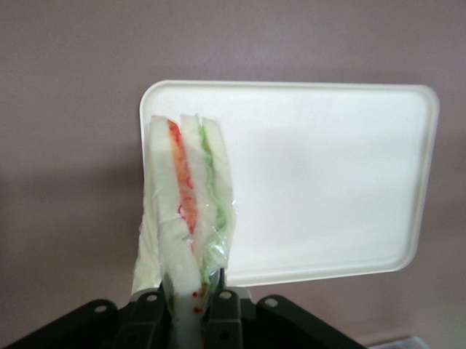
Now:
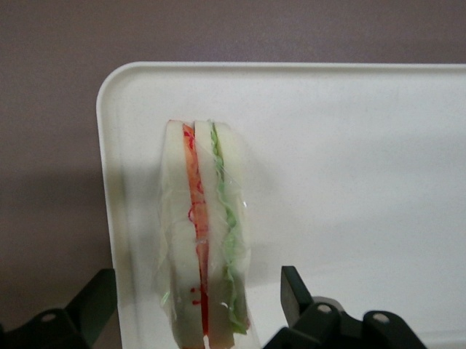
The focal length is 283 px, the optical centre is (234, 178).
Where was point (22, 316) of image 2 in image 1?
[83, 251]
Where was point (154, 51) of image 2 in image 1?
[176, 72]
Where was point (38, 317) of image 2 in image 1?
on the gripper
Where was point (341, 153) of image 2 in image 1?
[296, 139]
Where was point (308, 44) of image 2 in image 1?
[274, 69]
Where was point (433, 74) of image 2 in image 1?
[353, 89]
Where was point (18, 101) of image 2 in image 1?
[85, 104]
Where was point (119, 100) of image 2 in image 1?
[153, 104]
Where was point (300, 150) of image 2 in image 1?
[269, 137]
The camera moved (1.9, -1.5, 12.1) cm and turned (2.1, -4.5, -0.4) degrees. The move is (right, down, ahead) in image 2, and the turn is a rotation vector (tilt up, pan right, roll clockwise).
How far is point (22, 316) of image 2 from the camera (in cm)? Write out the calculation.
Match in image 1: (83, 251)
Lens distortion: small
Without the rotation = (83, 251) rotated by (-2.1, 4.5, 0.4) degrees = (109, 258)
Parallax in x = 109 − 22 = 87 px
Pixels from centre = 109 − 234 = -125 px
Depth = (focal length × move right − pixels from centre × move ahead) / parallax = (283 × 1.9 − (-125) × 12.1) / 87 = (537.7 − (-1512.5)) / 87 = 2050.2 / 87 = 23.6 cm
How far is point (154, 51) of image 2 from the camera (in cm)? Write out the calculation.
Match in image 1: (176, 72)
Lens distortion: small
Without the rotation = (176, 72) rotated by (-2.1, 4.5, 0.4) degrees = (200, 85)
Parallax in x = 200 − 154 = 46 px
Pixels from centre = 200 − 234 = -34 px
Depth = (focal length × move right − pixels from centre × move ahead) / parallax = (283 × 1.9 − (-34) × 12.1) / 46 = (537.7 − (-411.4)) / 46 = 949.1 / 46 = 20.6 cm
